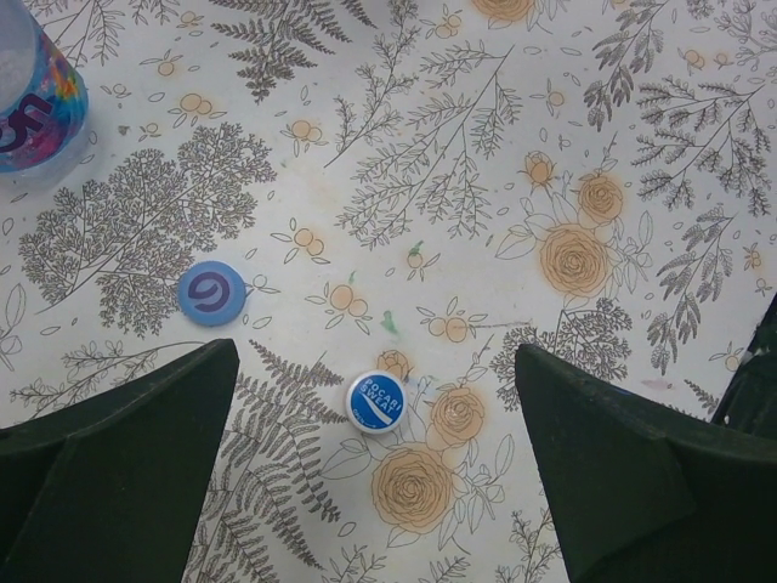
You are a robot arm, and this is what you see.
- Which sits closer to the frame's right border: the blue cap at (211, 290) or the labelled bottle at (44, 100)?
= the blue cap
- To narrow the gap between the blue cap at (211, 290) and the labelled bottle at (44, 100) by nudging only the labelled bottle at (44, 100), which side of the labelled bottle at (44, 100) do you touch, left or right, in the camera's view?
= left
